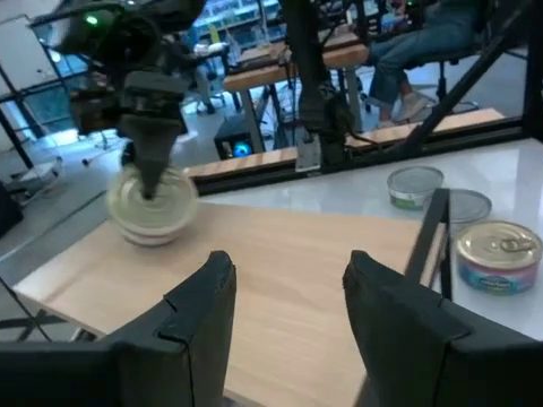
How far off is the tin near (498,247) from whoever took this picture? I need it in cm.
The tin near (498,247) sits 40.6 centimeters from the camera.
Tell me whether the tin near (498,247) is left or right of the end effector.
With respect to the fingers, the tin near (498,247) is located on the right.
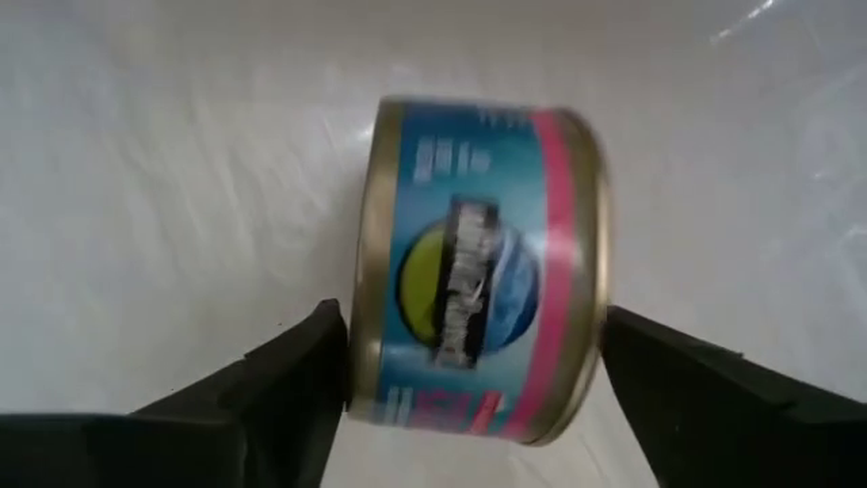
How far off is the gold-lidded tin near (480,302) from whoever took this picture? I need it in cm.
The gold-lidded tin sits 8.3 centimeters from the camera.
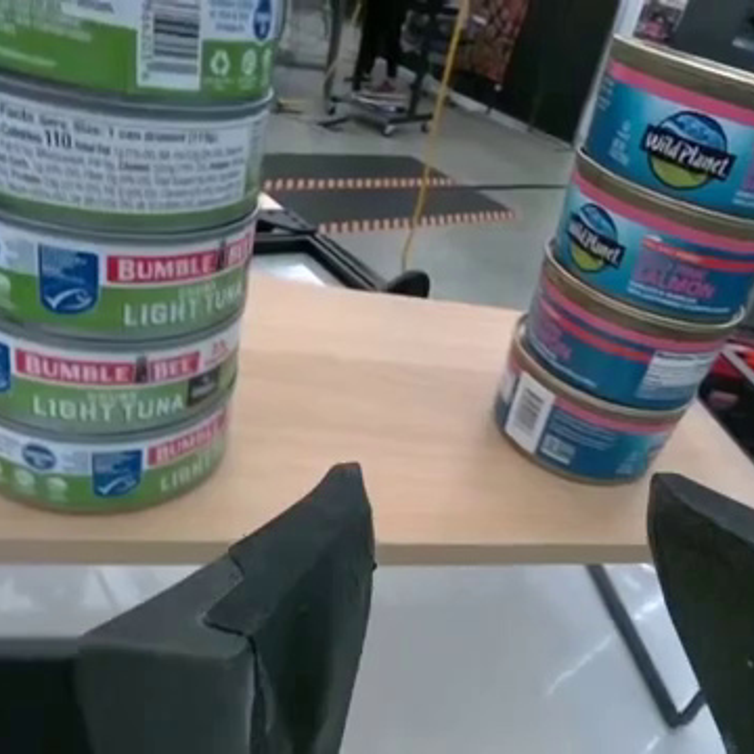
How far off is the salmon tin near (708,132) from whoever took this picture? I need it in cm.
The salmon tin near (708,132) sits 21.7 centimeters from the camera.
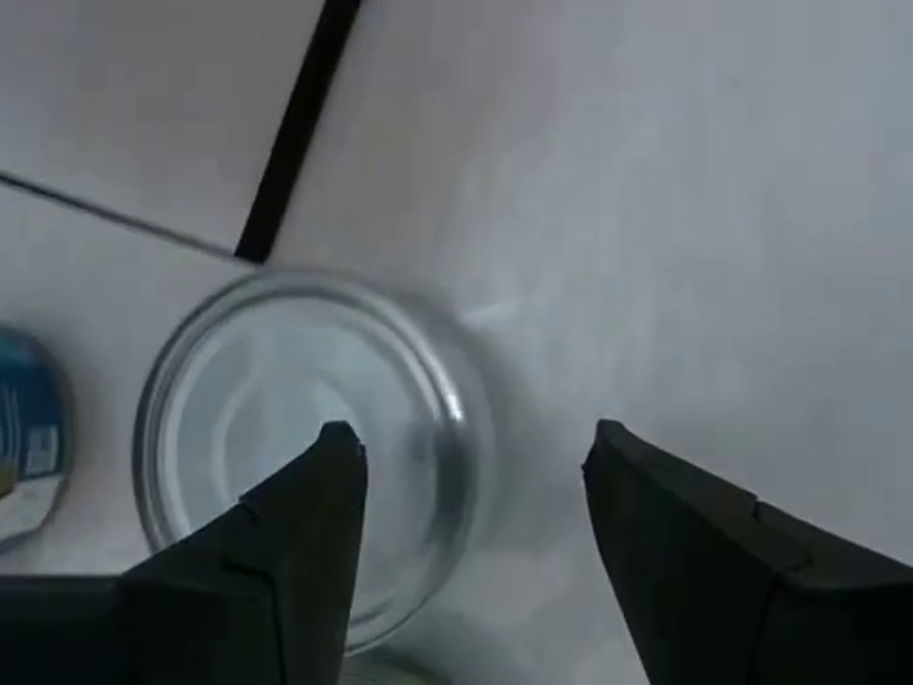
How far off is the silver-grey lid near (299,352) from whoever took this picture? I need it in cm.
The silver-grey lid near (299,352) sits 14.7 centimeters from the camera.
